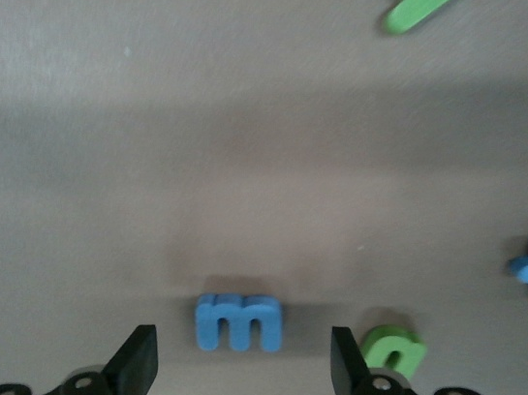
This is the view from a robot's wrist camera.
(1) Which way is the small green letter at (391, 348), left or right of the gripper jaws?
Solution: Right.
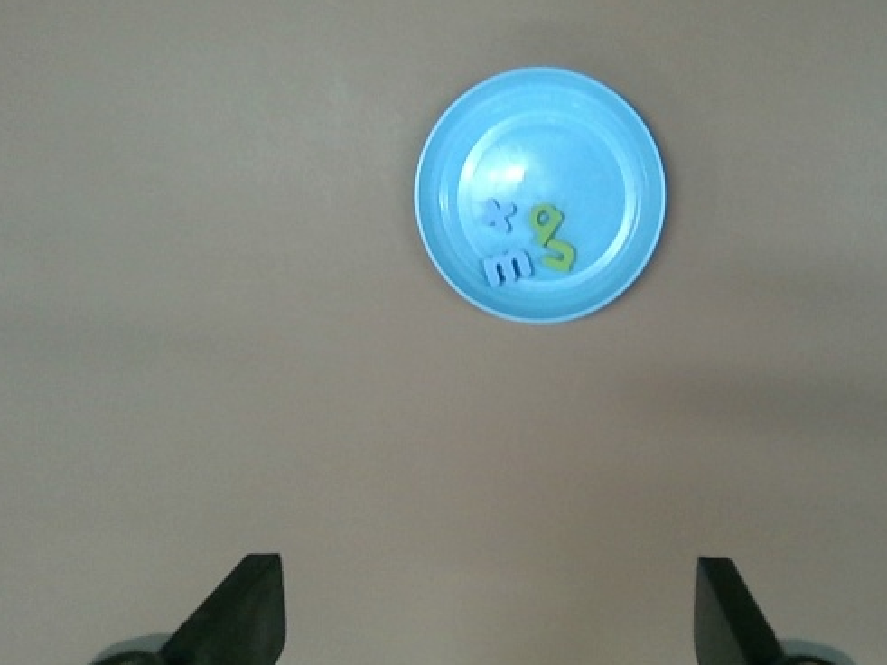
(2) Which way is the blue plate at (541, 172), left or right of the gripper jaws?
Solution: Right.
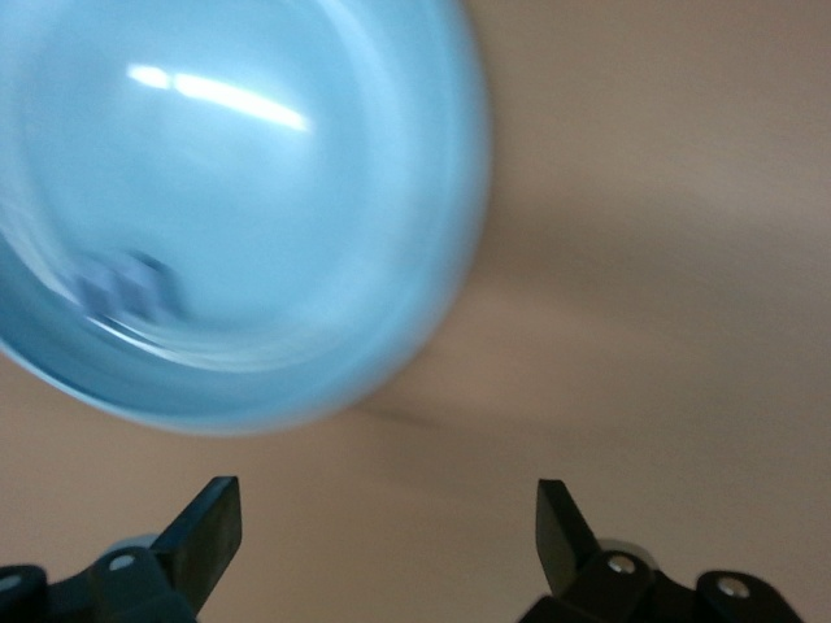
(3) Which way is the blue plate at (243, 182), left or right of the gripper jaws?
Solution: Left.
